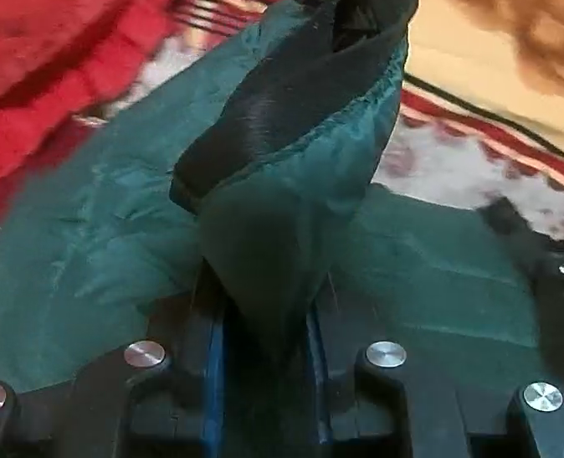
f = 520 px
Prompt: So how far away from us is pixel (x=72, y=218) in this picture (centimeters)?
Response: About 13.7 centimeters from the camera.

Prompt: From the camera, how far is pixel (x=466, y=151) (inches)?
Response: Somewhere near 15.3 inches.

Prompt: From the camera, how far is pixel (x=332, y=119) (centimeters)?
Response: The depth is 9.6 centimeters.

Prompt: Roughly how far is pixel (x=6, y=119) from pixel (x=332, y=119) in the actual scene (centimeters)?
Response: It's about 33.5 centimeters.

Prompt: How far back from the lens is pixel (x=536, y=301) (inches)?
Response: Maybe 12.8 inches.

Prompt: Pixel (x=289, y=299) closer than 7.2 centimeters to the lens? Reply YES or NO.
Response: NO

